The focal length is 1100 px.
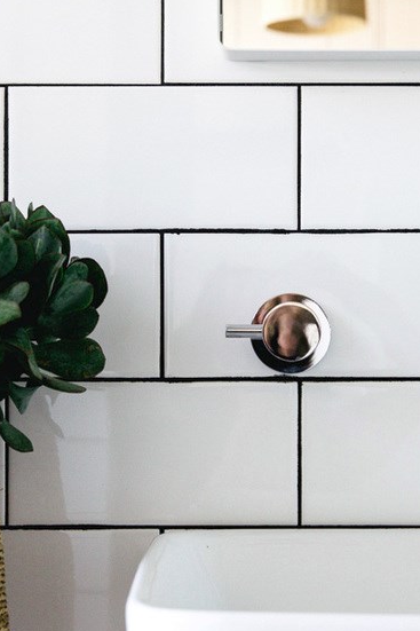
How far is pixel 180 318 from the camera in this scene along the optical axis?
985mm

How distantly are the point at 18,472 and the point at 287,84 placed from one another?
42cm

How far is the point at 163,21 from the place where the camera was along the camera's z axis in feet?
3.25

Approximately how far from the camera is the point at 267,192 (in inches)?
38.8

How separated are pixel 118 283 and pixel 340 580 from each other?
322 mm

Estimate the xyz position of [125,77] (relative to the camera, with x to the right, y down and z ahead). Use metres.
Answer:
(-0.08, -0.21, 0.99)

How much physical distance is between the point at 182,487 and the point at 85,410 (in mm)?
110

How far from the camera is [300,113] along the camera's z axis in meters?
0.99

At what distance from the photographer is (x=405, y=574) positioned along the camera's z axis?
0.91 meters

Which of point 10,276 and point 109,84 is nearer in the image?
point 10,276

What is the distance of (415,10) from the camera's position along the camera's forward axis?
958 mm

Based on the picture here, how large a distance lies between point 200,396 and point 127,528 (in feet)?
0.44

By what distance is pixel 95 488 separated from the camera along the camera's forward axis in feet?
3.21

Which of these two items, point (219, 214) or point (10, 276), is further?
point (219, 214)

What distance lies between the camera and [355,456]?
0.97 meters

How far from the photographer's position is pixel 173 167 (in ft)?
3.24

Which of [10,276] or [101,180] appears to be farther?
[101,180]

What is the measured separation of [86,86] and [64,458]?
1.10ft

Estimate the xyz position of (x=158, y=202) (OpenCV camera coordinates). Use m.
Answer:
(-0.05, -0.10, 0.99)

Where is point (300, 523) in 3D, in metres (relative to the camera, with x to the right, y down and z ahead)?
(0.08, 0.18, 0.97)

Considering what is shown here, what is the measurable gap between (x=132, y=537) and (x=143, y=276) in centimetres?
23
